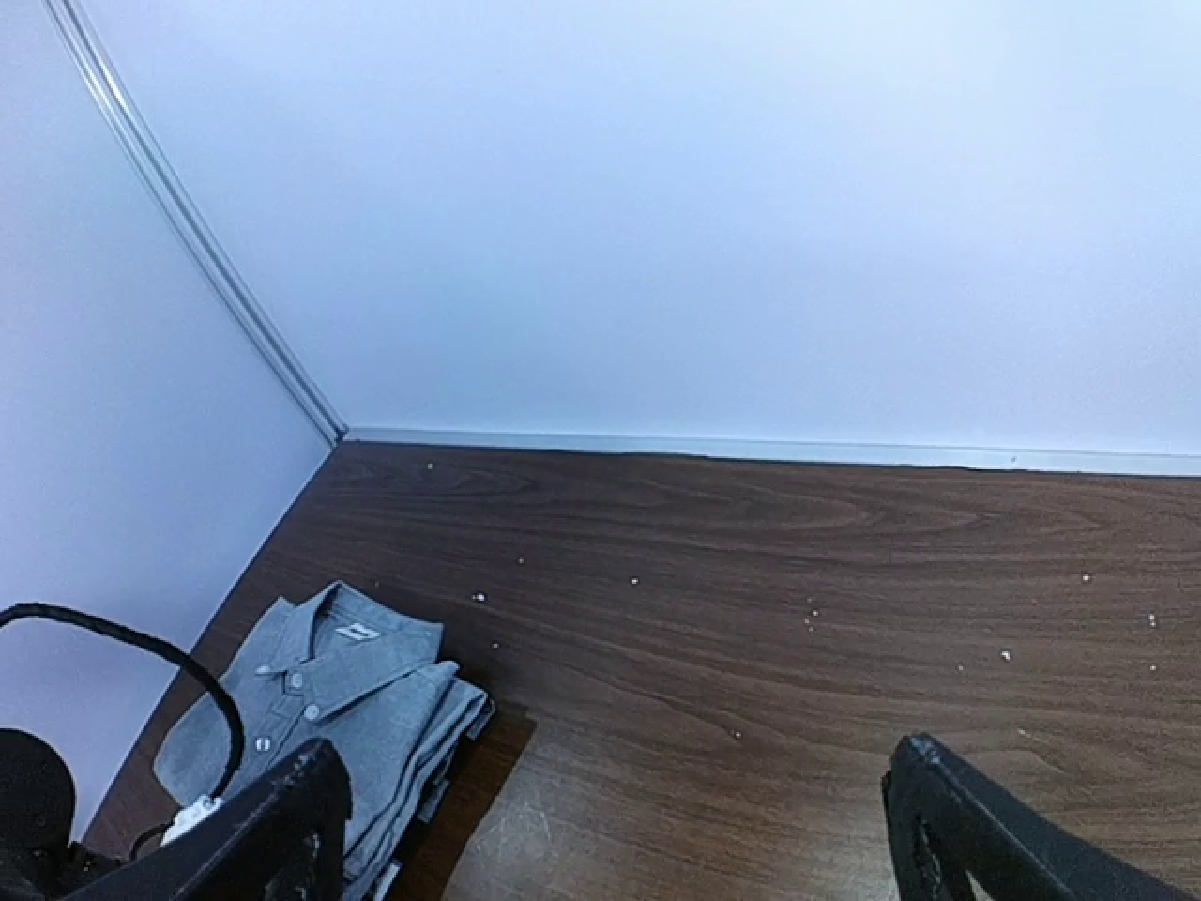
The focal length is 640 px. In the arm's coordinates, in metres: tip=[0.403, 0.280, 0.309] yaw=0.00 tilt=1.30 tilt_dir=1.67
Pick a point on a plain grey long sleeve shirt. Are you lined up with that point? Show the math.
Plain grey long sleeve shirt: pixel (319, 704)
Where the gripper would land if lowered straight down: below the image
Error right in the image: about -0.300 m
Error up in the image: about 0.152 m
Image right, in the arm's axes = (cos(yaw), sin(yaw)) = (cos(0.00), sin(0.00)) = (1.000, 0.000)
Image up, in the arm's axes = (-sin(yaw), cos(yaw)) = (0.000, 1.000)
Move = error right * image right + error up * image up = -0.300 * (1.000, 0.000) + 0.152 * (0.000, 1.000) = (-0.300, 0.152) m
Target = tip + move = (0.403, 0.280) + (-0.300, 0.152) = (0.103, 0.432) m
Distance to move = sqrt((-0.300)^2 + 0.152^2) = 0.336 m
Lined up (within 0.02 m)? 0.336 >= 0.02, so no
